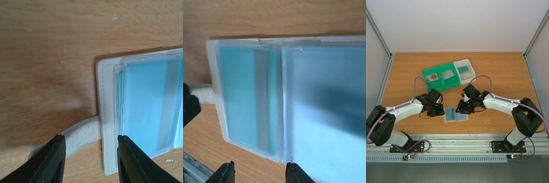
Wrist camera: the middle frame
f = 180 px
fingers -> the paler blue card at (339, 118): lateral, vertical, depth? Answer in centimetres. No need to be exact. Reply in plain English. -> Seen from the gripper's frame, the fingertips reach the paler blue card at (339, 118) by moving 5 centimetres to the right, 2 centimetres up and 2 centimetres forward.
